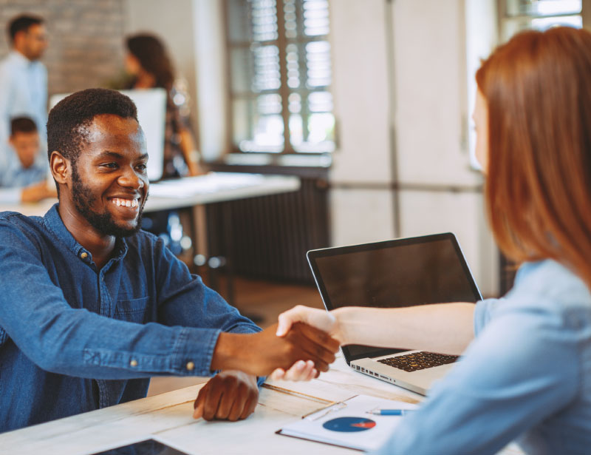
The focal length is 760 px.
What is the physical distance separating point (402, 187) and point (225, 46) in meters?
2.05

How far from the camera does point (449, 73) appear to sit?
4402 mm

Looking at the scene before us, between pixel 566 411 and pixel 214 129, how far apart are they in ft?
17.8

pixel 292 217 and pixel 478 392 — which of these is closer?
pixel 478 392

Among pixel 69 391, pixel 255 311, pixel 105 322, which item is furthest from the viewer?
pixel 255 311

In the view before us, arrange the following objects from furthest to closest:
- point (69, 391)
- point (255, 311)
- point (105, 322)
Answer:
point (255, 311) → point (69, 391) → point (105, 322)

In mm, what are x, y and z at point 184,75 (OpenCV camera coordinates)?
(-879, -1203, 6012)

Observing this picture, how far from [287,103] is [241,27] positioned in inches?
30.9

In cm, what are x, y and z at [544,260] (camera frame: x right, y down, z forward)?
(27, 4, 82)

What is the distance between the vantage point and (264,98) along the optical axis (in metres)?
5.73

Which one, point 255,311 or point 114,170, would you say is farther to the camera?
point 255,311

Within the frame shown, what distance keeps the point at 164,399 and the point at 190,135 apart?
3641 mm

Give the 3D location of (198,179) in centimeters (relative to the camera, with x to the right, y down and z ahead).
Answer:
(-59, -29, 463)

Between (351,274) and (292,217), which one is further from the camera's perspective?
(292,217)

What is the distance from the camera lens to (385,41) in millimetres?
4684

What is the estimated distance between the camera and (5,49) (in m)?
5.80

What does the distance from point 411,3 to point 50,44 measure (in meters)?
3.08

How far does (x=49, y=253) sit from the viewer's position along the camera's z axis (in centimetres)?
144

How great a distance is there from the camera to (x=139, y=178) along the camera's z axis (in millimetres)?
1534

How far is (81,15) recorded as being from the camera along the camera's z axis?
6227 millimetres

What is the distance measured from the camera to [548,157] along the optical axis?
0.79 metres

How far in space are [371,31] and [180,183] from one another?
1533 mm

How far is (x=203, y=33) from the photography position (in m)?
5.90
